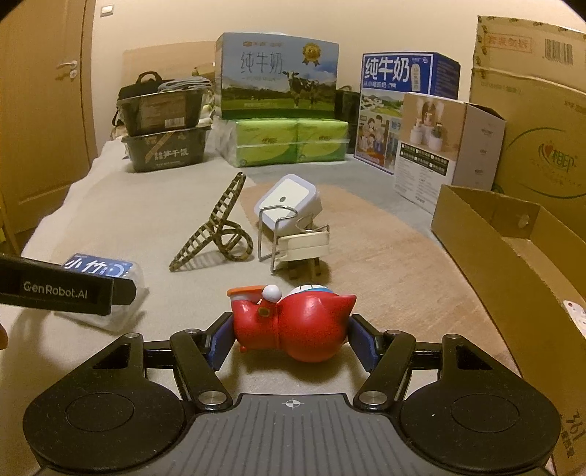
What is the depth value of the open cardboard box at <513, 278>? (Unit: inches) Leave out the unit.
6.5
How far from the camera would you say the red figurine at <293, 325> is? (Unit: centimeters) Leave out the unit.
11.9
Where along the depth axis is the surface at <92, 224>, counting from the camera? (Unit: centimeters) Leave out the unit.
30.7
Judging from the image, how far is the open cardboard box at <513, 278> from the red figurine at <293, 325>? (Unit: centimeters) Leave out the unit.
18.3
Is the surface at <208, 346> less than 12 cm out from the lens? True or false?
true
